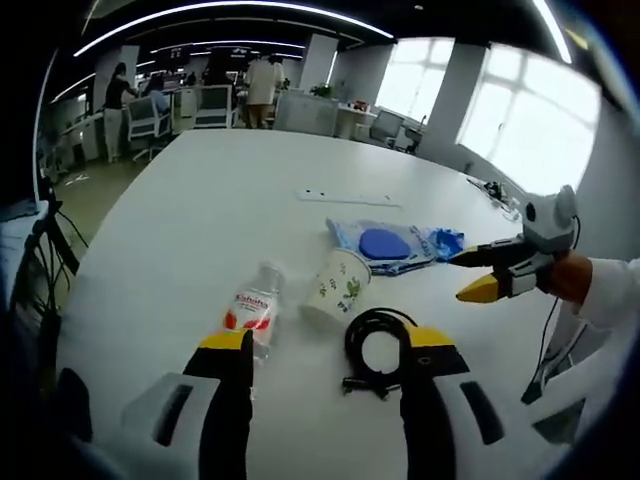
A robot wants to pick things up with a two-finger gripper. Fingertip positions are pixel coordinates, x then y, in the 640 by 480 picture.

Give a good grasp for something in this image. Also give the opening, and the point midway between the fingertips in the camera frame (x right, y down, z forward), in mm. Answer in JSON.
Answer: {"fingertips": [[307, 277], [365, 305]], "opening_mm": 78, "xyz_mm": [11, 64, 245]}

